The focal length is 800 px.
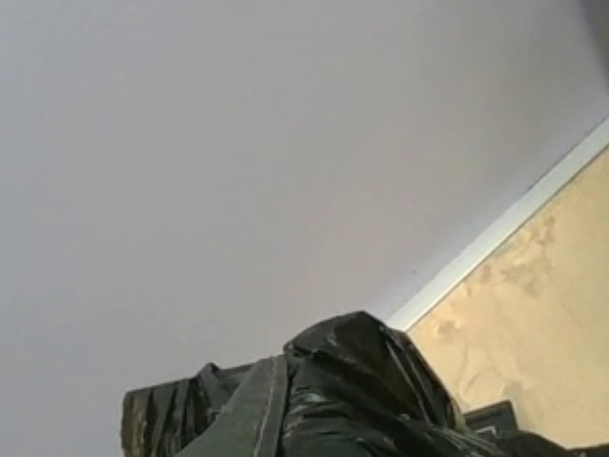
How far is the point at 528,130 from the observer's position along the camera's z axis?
2.168 feet

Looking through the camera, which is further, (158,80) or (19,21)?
(158,80)

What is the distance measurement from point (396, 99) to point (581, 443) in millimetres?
272

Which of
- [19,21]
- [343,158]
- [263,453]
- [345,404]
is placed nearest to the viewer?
[263,453]

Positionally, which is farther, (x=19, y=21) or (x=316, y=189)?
(x=316, y=189)

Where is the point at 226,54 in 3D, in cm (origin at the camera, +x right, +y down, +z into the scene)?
(-4.9, -11.0, 51.0)

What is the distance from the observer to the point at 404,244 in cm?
65.6

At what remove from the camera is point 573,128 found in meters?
0.686

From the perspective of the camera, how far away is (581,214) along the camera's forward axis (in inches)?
24.75

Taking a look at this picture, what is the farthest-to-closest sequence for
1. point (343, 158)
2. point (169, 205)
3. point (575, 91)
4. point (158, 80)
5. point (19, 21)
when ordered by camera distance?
point (575, 91) > point (343, 158) > point (169, 205) > point (158, 80) > point (19, 21)

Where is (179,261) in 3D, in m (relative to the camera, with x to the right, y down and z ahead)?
(-0.087, 0.023, 0.565)

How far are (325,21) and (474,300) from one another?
0.248 m

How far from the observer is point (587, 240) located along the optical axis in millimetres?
610

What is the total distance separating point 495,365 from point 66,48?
365 mm

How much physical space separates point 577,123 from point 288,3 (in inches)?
12.03

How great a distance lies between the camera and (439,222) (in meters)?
0.664

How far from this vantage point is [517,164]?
2.214 feet

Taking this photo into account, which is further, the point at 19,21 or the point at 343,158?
the point at 343,158

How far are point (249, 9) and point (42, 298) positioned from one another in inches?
9.05

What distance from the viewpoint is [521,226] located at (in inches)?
25.68

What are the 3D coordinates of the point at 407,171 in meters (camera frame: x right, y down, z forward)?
(0.080, -0.044, 0.622)

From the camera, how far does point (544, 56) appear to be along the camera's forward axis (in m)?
0.633

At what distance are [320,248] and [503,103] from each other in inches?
7.36
